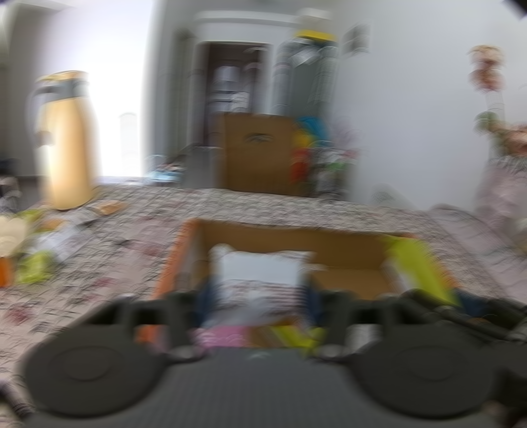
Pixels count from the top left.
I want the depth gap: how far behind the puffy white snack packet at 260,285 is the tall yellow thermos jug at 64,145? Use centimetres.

25.7

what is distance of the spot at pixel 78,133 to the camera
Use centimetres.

40.0

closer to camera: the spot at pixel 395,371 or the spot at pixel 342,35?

spot at pixel 395,371

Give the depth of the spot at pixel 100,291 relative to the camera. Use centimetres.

26.2

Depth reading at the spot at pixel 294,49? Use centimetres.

237.5

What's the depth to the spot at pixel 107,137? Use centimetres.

232.1

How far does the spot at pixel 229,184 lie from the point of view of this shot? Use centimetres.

110.2

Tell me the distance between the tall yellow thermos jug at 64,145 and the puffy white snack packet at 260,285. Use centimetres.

52.0

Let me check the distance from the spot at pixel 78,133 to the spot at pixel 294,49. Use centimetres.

281.1

